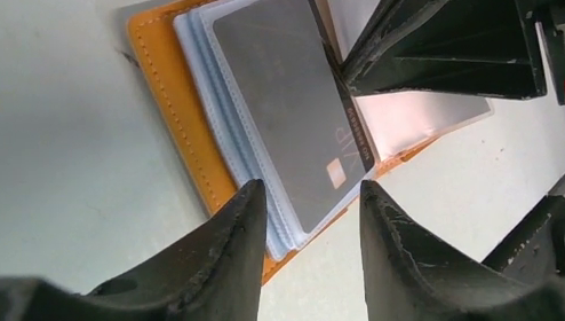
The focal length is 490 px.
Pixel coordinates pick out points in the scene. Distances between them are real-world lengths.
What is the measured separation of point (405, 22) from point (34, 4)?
113 millimetres

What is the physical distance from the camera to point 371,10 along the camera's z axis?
0.717 feet

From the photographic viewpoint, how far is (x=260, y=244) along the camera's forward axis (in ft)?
0.418

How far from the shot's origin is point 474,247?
29.4 cm

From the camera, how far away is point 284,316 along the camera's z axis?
20.2cm

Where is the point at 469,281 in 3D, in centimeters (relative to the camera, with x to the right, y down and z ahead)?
(2.8, 1.8, 7.3)

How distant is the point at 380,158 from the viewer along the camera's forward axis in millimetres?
224

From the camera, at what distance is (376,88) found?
0.207m

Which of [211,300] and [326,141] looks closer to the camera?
[211,300]

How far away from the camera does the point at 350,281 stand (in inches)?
8.92

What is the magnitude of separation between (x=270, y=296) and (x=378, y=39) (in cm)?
10.8

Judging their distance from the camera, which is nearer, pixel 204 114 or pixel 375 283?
pixel 375 283

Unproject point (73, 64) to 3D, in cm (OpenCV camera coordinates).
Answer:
(-6.2, -2.9, 15.0)

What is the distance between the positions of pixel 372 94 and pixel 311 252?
7.3cm

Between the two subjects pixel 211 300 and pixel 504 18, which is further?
pixel 504 18

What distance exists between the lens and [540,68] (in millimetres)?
157

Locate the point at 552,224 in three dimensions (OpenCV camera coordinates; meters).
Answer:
(0.204, 0.048, 0.358)

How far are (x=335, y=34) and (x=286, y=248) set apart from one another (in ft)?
0.298

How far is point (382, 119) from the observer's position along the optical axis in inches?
8.83

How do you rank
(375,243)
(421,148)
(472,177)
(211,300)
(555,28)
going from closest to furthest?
(211,300) → (375,243) → (555,28) → (421,148) → (472,177)

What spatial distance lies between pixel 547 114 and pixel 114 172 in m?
0.324

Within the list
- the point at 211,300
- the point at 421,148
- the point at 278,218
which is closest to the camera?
the point at 211,300

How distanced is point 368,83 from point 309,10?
39mm
